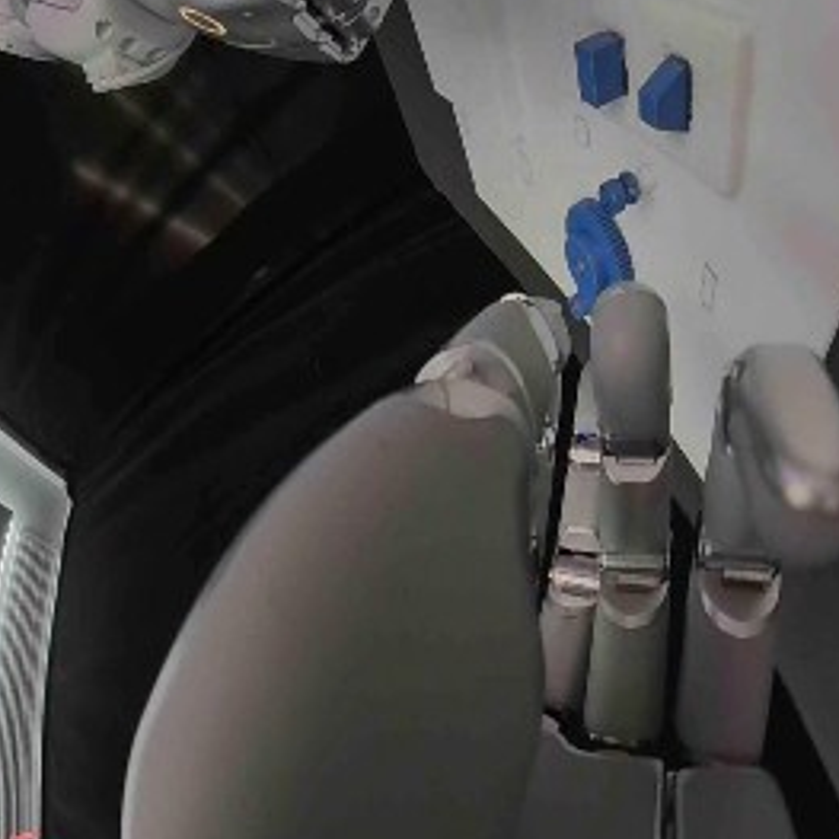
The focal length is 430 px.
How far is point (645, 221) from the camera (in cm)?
18.5
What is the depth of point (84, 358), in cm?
102.4
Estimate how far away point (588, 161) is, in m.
0.21
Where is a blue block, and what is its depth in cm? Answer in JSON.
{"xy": [601, 59], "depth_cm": 12.9}
